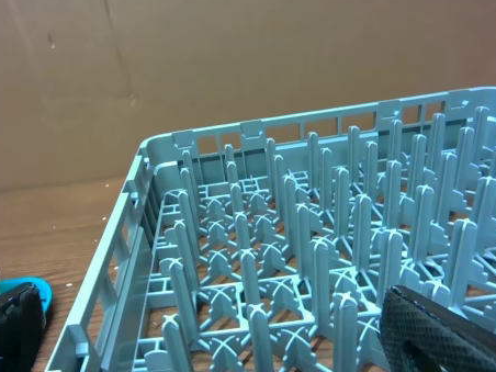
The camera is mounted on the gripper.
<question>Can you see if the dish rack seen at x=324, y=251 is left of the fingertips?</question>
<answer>No.</answer>
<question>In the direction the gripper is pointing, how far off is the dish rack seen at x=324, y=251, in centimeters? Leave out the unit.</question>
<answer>13.6</answer>
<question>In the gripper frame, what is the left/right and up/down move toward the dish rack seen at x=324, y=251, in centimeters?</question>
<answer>8.0 right, then 8.5 down</answer>
